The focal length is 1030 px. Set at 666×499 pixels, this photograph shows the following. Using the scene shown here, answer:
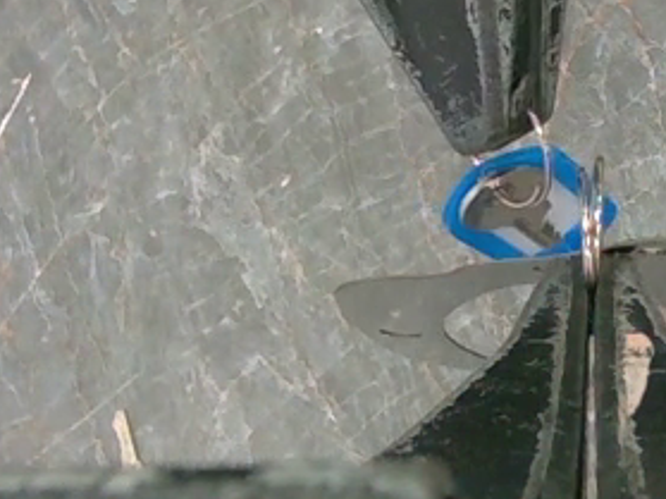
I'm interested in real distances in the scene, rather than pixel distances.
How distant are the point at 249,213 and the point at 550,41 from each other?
392mm

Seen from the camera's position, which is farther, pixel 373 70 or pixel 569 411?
pixel 373 70

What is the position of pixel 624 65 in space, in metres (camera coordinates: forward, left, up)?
(0.438, -0.127, 0.081)

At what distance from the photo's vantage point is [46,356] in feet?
1.832

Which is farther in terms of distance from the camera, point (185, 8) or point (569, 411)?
point (185, 8)

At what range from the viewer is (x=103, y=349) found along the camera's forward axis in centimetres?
54.2

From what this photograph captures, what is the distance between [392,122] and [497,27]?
1.200ft

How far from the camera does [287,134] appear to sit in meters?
0.521

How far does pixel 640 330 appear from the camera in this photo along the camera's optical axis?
11.2 centimetres

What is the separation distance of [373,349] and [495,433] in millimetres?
380

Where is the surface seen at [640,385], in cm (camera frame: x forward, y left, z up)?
(9.6, -2.9, -1.3)

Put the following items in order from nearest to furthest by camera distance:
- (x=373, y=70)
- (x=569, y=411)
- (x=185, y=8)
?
(x=569, y=411) < (x=373, y=70) < (x=185, y=8)

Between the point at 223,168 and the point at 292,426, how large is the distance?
0.135 meters

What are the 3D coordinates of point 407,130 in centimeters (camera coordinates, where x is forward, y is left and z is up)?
(48.6, -3.5, 5.6)

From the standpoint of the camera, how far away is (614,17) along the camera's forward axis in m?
0.446

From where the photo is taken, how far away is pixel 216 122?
544mm

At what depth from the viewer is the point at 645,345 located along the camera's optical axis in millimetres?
107

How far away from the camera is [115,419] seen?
52.7 cm

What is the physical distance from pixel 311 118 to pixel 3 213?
0.597 ft

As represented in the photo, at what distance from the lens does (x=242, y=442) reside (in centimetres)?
48.9

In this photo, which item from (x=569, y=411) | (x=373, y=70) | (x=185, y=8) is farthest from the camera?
(x=185, y=8)

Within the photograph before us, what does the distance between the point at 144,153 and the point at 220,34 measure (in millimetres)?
72
